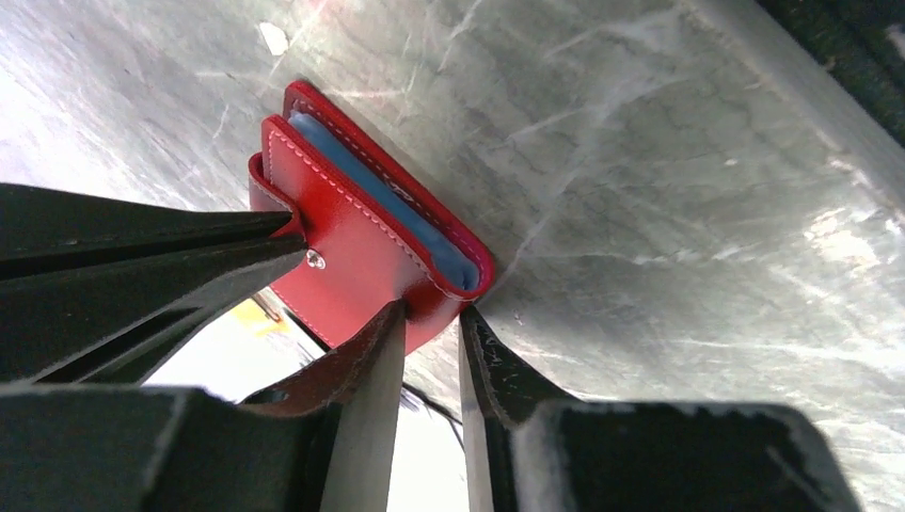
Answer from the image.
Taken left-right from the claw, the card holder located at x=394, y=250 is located 1.0 cm left.
